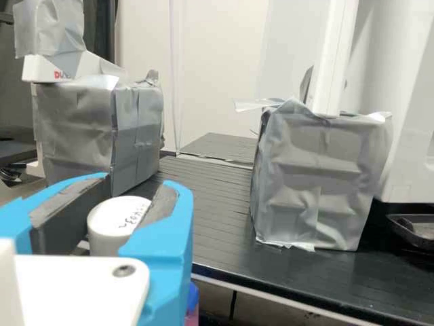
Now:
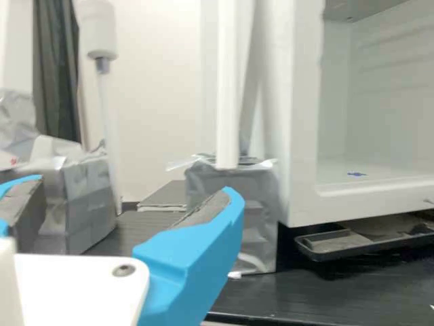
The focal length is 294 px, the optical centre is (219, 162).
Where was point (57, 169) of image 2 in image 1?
[109, 90]
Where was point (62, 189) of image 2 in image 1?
[111, 116]
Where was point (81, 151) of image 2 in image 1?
[128, 79]
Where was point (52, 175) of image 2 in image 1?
[102, 97]
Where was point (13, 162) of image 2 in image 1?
[56, 75]
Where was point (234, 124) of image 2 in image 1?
[346, 58]
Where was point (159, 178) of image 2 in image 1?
[190, 130]
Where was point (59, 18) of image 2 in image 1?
out of view
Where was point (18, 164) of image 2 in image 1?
[62, 79]
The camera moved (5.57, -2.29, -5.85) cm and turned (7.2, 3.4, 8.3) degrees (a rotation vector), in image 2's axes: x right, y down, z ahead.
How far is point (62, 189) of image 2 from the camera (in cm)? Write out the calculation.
In image 1: (111, 116)
Lens distortion: small
With the camera's turn undone = (111, 116) rotated by (-7.2, -3.4, -8.3) degrees = (89, 170)
Shift in x = 89 - 62 = 27 px
Pixels from centre = 89 - 219 = -130 px
Depth = (focal length * move right - pixels from centre * move ahead) / shift = (294 * 5.57 - (-130) * (-5.85)) / 27 = (1637.58 - 760.5) / 27 = 877.08 / 27 = 32.5 cm
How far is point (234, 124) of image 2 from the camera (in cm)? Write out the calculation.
In image 1: (346, 58)
Lens distortion: small
With the camera's turn undone = (346, 58) rotated by (-7.2, -3.4, -8.3) degrees = (309, 85)
Shift in x = 309 - 234 = 75 px
Pixels from centre = 309 - 219 = 90 px
Depth = (focal length * move right - pixels from centre * move ahead) / shift = (294 * 5.57 - 90 * (-5.85)) / 75 = (1637.58 - (-526.5)) / 75 = 2164.08 / 75 = 28.9 cm
